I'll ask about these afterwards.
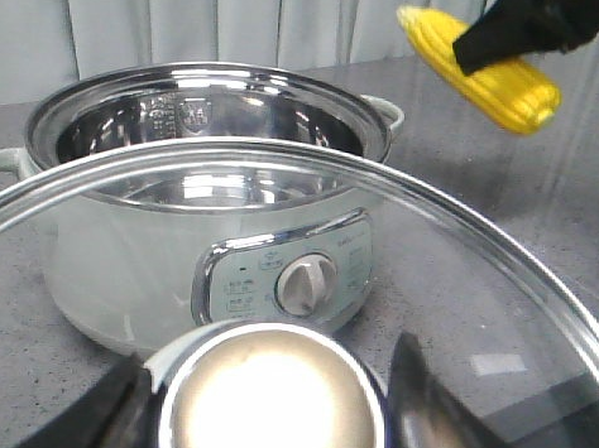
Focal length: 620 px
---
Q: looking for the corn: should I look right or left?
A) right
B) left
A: A)
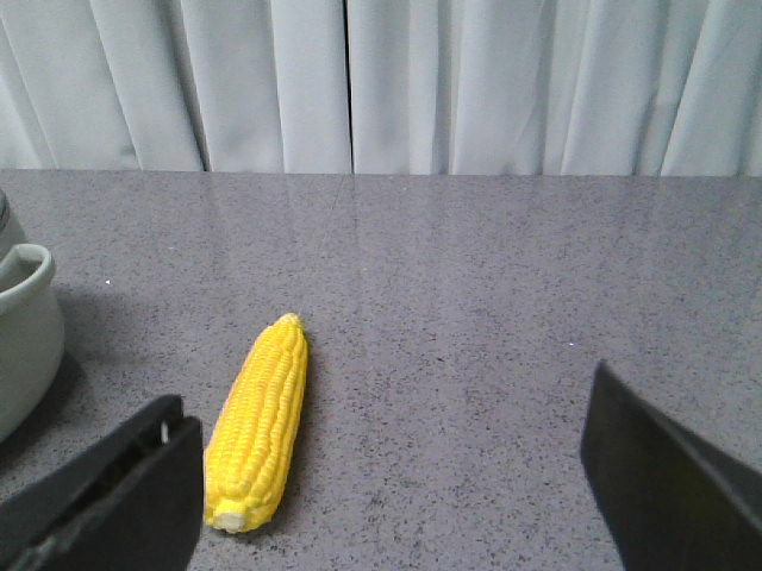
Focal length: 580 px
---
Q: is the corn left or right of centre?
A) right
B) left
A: B)
